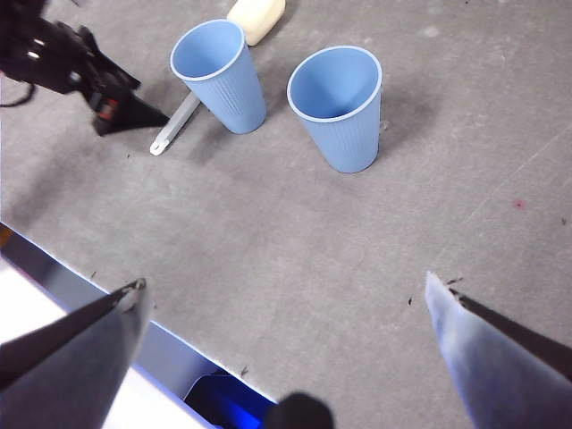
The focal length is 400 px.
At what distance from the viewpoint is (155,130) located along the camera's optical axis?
1.791 ft

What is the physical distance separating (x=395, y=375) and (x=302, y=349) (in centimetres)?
8.3

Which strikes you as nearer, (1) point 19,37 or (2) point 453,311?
(2) point 453,311

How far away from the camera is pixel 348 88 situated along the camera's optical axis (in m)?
0.40

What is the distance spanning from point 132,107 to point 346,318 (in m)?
0.34

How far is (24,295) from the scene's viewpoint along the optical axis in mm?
499

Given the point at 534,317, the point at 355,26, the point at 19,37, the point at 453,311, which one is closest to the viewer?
the point at 453,311

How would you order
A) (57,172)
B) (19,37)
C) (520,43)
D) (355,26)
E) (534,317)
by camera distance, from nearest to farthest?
1. (534,317)
2. (19,37)
3. (520,43)
4. (355,26)
5. (57,172)

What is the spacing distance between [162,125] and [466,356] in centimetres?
50.3

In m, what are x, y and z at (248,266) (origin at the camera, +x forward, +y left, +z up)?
(0.420, 0.047, -0.056)

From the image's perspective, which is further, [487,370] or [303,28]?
[303,28]

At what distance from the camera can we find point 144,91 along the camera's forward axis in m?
0.58

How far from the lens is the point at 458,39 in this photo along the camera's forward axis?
1.522ft

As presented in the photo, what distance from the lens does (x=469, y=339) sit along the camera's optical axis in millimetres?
91

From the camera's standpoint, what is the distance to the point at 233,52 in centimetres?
44.4

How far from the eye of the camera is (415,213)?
1.287 feet

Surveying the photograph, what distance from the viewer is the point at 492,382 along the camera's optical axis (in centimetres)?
8.4

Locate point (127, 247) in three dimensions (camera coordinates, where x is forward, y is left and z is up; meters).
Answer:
(0.475, 0.195, -0.040)

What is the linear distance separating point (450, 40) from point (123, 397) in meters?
0.52

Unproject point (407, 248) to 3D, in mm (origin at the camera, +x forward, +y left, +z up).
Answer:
(379, -108, -34)

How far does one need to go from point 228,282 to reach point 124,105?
0.774ft

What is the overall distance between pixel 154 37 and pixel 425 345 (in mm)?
583

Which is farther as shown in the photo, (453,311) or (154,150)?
(154,150)
